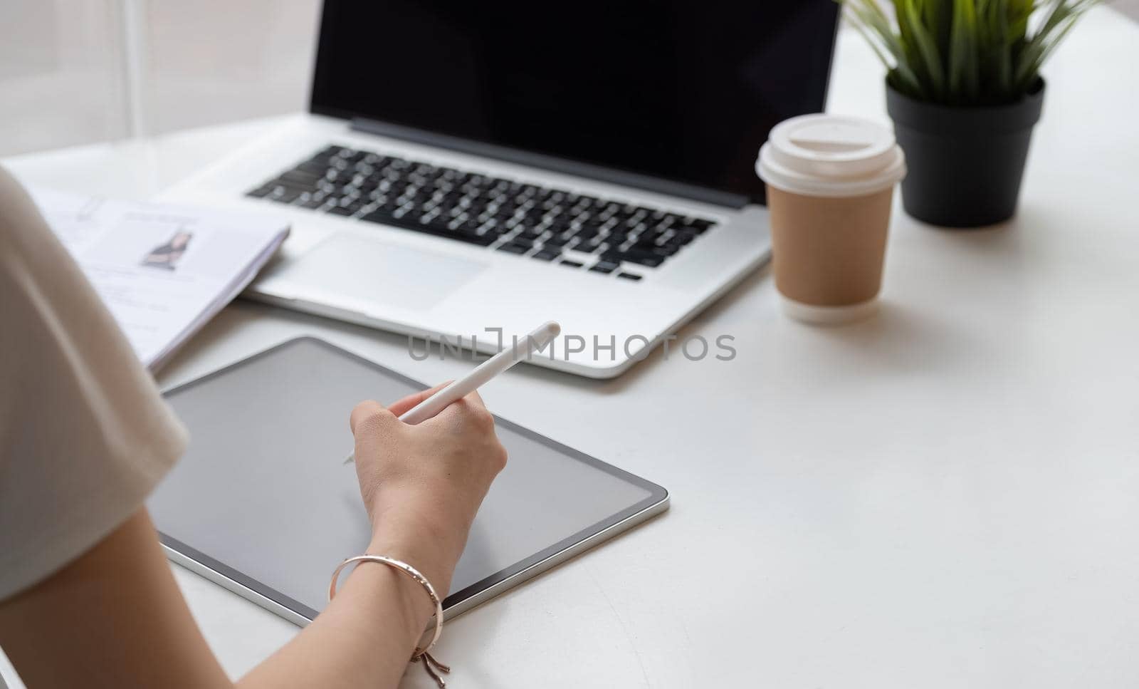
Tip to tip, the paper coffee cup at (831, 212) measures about 11.3 cm.
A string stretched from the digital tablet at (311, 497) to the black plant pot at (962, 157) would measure 46.1 cm.
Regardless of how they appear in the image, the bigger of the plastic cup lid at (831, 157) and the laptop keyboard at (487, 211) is the laptop keyboard.
